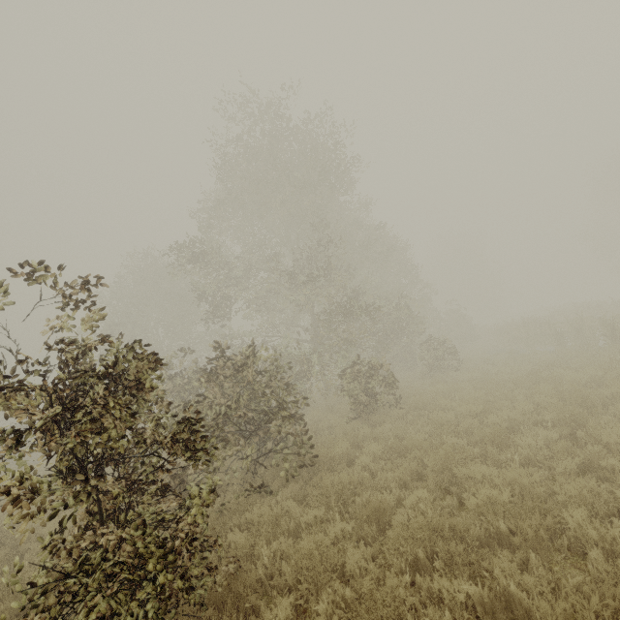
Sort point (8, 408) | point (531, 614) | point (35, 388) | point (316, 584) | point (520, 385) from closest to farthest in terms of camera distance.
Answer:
point (8, 408) → point (35, 388) → point (531, 614) → point (316, 584) → point (520, 385)

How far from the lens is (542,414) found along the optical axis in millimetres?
7574

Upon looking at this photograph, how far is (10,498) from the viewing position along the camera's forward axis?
2.05 meters

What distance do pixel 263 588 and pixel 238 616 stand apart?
0.75 meters

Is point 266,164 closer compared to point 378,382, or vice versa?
point 378,382

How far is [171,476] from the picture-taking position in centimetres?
680

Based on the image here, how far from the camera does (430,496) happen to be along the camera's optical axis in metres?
5.25

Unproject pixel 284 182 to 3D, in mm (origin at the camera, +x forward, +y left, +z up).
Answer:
(17594, 1457, 7230)

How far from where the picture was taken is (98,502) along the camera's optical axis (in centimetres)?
297

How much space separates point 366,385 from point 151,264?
2372 centimetres

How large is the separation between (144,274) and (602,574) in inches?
1165

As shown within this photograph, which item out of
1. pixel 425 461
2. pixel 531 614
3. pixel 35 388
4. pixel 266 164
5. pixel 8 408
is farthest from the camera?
pixel 266 164

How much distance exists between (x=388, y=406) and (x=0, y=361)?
1084 centimetres

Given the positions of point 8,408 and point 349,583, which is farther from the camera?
point 349,583

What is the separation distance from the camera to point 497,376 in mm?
12594

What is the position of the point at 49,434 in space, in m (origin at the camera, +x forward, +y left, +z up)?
(2.93, 2.46, -1.18)

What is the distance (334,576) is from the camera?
393 centimetres

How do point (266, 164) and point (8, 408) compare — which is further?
point (266, 164)

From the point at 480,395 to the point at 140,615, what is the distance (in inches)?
433

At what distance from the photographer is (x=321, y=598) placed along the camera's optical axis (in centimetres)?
389

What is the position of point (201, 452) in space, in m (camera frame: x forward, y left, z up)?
(3.01, 1.05, -1.39)
